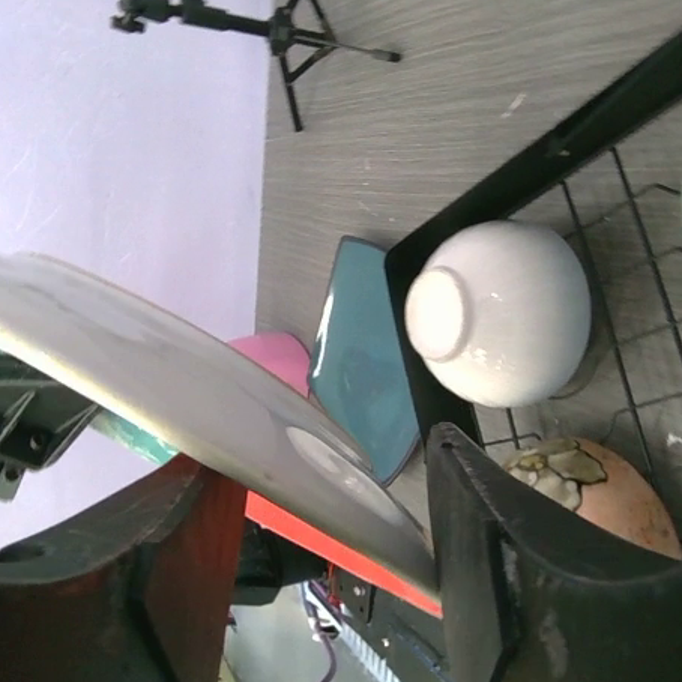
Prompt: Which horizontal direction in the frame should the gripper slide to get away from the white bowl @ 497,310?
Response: left

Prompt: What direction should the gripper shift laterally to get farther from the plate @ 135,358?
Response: right

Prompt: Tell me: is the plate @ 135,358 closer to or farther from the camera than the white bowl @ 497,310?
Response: closer

